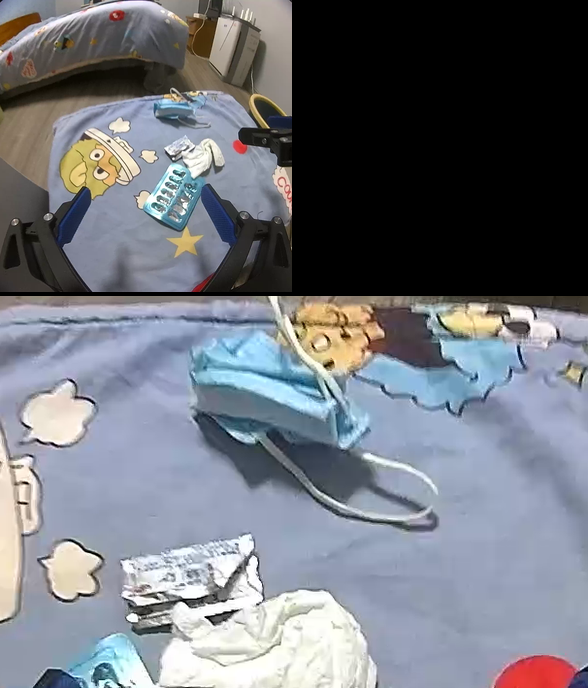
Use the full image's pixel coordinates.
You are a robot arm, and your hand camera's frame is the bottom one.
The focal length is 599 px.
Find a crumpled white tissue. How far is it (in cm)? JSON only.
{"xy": [292, 664], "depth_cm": 21.0}
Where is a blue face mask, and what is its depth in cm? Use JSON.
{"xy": [274, 394], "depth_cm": 24.6}
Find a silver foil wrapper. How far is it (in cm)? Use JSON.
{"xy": [186, 581], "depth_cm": 24.1}
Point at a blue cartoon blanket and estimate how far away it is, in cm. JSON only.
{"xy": [576, 479], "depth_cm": 24.9}
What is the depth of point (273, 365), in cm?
25.5
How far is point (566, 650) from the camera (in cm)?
21.8
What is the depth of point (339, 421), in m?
0.247
